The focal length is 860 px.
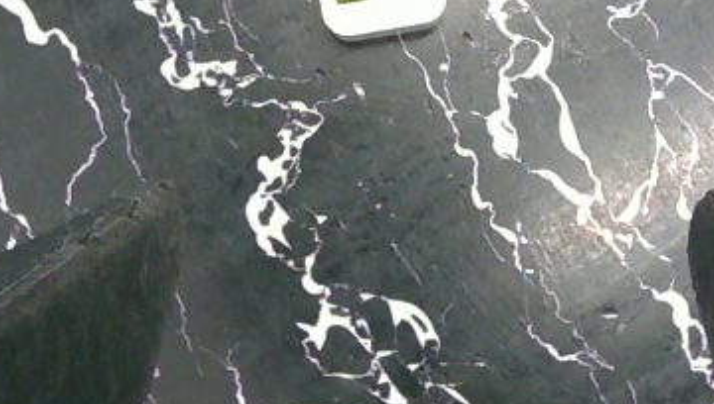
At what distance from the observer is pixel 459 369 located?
0.378m

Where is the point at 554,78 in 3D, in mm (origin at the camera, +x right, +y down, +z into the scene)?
(85, -53, 358)

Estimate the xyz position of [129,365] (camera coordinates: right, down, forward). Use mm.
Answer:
(-33, 24, 134)

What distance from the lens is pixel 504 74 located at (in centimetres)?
35.9

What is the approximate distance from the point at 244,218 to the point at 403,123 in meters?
0.078

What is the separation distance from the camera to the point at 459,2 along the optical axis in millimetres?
356

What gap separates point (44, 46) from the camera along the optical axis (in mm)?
369

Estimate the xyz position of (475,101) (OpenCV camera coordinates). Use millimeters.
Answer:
(51, -43, 362)

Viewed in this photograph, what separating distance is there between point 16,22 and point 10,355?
0.303m

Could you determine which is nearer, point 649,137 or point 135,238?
point 135,238

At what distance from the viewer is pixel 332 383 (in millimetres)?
382

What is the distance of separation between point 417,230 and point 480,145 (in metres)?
0.045

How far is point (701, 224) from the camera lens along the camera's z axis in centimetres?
14.1

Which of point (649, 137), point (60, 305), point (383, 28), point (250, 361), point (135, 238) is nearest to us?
point (60, 305)

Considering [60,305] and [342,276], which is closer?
[60,305]

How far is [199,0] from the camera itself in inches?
14.27

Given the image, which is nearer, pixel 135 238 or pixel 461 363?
pixel 135 238

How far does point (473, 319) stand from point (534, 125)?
8.8cm

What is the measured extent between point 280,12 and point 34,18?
103mm

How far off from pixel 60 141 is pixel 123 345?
10.36 inches

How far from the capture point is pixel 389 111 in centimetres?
36.4

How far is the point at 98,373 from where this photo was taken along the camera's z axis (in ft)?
0.399

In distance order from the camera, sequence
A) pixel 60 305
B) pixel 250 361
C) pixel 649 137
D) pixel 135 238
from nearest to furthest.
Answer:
pixel 60 305, pixel 135 238, pixel 649 137, pixel 250 361
